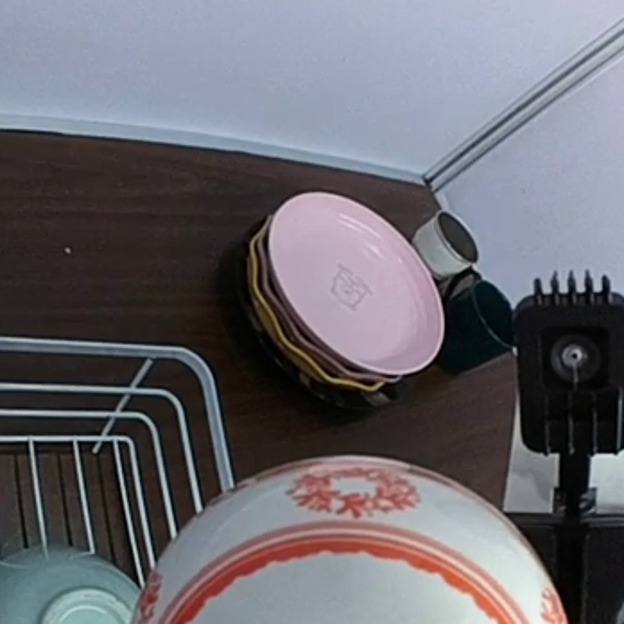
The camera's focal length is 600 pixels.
To slide the bowl at column 45, row 623 to the nearest side edge of the photo, which way should it move, left or right?
left
Because of the cup, which side of the frame is the safe lane, left or right?
left
Suppose the cup gets flicked horizontally so it leaves the picture as soon as possible. Does it go right or left?
right
